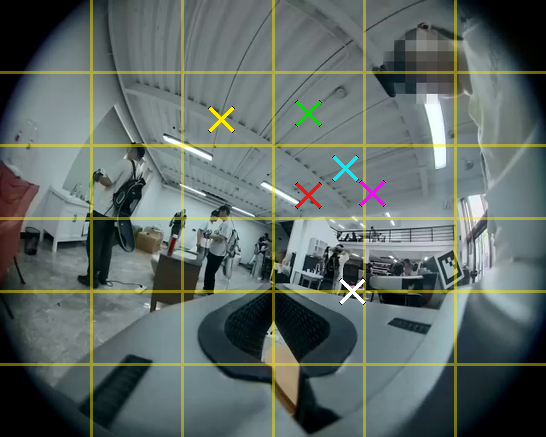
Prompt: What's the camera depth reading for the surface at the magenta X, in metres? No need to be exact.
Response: 2.7

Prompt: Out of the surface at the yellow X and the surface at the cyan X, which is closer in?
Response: surface at the yellow X

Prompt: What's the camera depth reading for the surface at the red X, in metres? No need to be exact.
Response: 3.7

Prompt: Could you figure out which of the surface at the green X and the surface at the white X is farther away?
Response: surface at the white X

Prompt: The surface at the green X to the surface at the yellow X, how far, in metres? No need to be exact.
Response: 1.4

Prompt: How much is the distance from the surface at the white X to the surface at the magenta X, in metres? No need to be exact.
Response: 2.4

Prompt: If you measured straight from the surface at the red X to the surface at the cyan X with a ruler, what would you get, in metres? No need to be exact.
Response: 1.6

